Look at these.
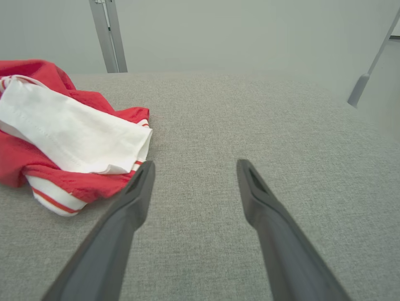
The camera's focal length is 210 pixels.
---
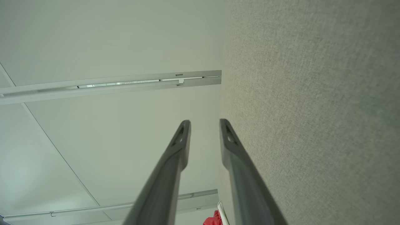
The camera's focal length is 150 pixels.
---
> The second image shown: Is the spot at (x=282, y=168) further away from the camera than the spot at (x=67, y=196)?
no
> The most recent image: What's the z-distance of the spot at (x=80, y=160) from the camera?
92.3 cm
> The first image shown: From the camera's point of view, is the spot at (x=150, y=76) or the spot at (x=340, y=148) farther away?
the spot at (x=150, y=76)
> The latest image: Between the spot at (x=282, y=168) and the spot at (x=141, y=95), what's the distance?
72.4 cm
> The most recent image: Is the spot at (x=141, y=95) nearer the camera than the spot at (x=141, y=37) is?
no
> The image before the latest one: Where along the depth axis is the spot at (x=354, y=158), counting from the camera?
25.0 cm
